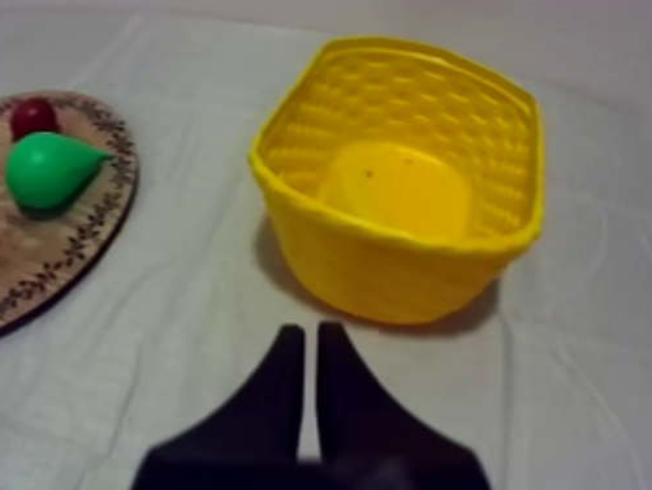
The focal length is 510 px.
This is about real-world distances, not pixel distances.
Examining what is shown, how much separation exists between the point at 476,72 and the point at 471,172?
9.0 cm

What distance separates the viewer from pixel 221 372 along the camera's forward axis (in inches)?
12.05

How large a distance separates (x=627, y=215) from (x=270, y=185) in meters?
0.376

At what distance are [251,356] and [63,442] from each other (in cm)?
13.4

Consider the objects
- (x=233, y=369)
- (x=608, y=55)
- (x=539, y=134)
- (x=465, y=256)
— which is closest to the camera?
(x=465, y=256)

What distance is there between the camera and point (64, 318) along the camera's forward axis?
314 mm

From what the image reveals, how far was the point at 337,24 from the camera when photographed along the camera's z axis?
0.587 m

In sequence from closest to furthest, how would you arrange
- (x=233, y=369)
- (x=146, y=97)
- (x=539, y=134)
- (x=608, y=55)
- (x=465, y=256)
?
(x=465, y=256) → (x=233, y=369) → (x=539, y=134) → (x=146, y=97) → (x=608, y=55)

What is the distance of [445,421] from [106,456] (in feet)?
0.687

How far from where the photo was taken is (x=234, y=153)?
439mm

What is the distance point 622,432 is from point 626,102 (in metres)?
0.457

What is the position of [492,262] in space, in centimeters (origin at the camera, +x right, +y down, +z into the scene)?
(9.2, 1.0, 27.0)

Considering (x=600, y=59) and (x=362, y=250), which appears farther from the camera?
(x=600, y=59)

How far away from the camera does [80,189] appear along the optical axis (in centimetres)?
38.5

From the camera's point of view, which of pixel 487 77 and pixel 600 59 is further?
pixel 600 59

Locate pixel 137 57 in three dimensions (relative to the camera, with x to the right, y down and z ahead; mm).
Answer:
(-221, -218, 534)

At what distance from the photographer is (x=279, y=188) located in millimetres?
272

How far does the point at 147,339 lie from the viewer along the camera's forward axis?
31.4 cm

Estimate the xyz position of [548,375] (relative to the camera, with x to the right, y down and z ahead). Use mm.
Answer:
(158, 93, 326)

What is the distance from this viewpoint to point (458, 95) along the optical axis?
1.340 feet

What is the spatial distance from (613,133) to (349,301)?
0.437 meters

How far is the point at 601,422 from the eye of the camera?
0.996 ft

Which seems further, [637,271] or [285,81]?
[285,81]
